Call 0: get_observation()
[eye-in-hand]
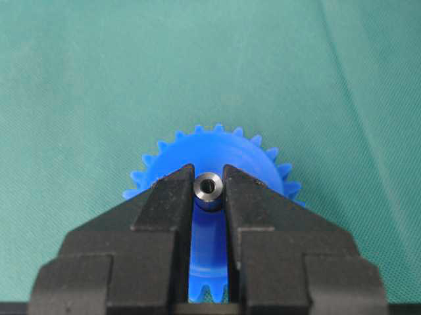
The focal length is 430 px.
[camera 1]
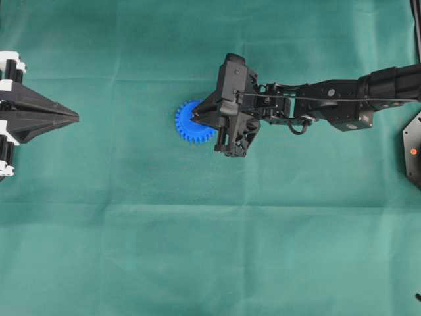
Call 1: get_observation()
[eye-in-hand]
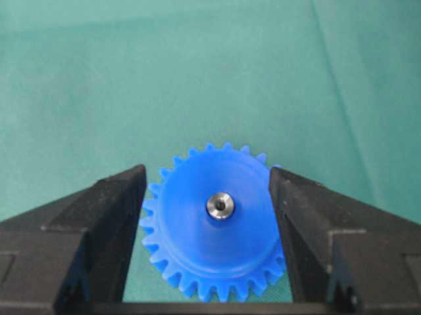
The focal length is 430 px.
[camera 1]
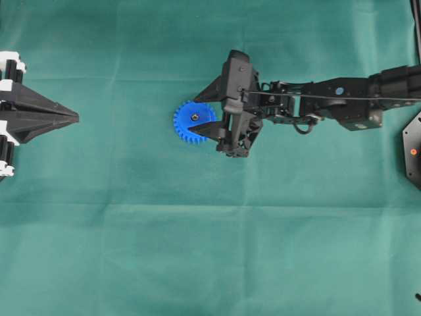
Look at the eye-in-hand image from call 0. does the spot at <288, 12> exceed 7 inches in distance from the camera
Yes.
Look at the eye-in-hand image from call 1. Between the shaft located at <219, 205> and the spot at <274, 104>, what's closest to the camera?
The shaft located at <219, 205>.
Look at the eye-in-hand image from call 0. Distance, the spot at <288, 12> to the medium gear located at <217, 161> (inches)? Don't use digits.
Five inches.
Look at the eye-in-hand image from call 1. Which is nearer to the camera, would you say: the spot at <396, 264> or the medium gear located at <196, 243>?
The spot at <396, 264>.
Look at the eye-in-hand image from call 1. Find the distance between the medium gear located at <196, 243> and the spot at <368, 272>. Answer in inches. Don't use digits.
Four inches.
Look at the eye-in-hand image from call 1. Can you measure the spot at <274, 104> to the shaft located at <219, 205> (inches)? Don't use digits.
Four inches.
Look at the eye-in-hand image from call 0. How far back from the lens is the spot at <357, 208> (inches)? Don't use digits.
Eight inches.
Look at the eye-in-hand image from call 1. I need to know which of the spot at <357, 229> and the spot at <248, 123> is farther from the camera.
The spot at <248, 123>.
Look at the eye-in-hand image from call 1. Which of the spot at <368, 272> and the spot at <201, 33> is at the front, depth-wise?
The spot at <368, 272>.
